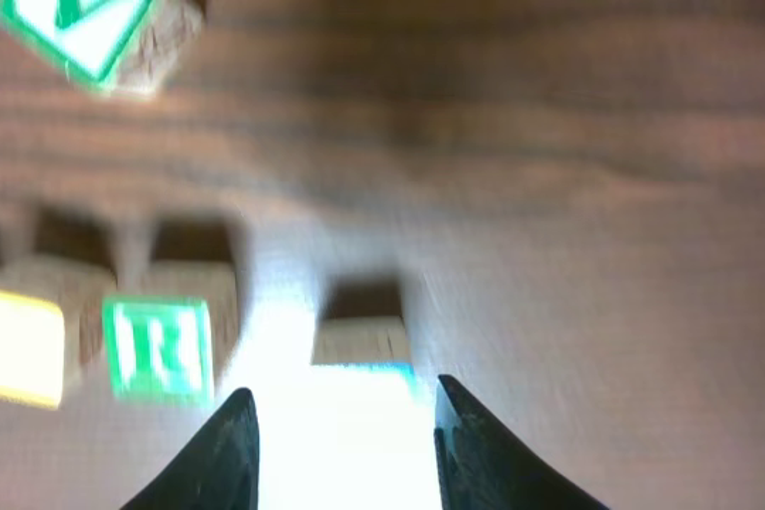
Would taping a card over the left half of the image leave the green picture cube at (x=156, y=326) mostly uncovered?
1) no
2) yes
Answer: 1
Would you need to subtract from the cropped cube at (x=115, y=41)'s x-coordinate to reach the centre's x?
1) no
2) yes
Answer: 1
